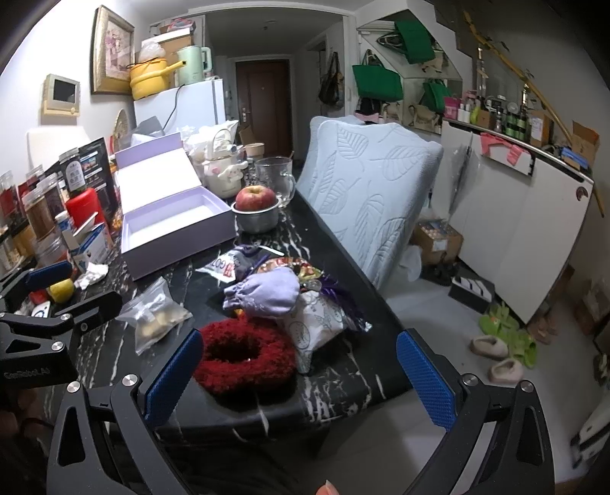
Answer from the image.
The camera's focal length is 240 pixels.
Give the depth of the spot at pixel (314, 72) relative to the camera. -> 2.58 m
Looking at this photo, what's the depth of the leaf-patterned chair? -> 0.52 m
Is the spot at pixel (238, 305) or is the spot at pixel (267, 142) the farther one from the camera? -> the spot at pixel (267, 142)
